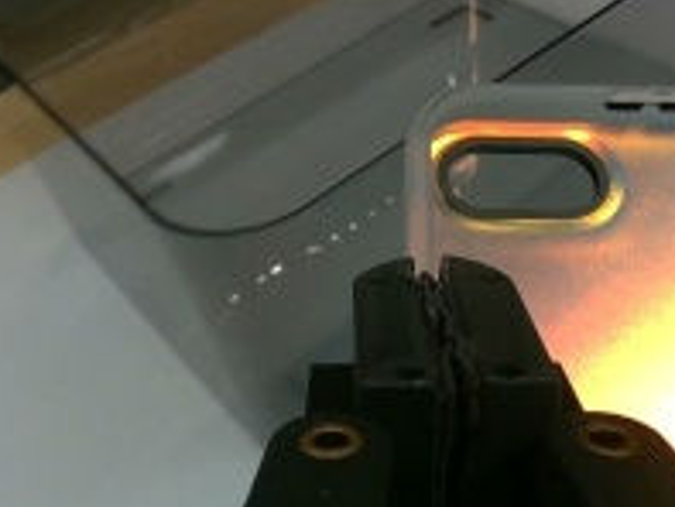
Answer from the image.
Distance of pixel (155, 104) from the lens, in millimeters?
327 millimeters
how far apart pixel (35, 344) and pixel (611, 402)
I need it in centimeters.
21.4 centimeters
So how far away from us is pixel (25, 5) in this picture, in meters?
0.252 meters
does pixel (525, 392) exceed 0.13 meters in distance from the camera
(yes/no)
no
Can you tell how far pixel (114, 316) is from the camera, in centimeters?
26.0 centimeters
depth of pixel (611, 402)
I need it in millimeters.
95 millimeters
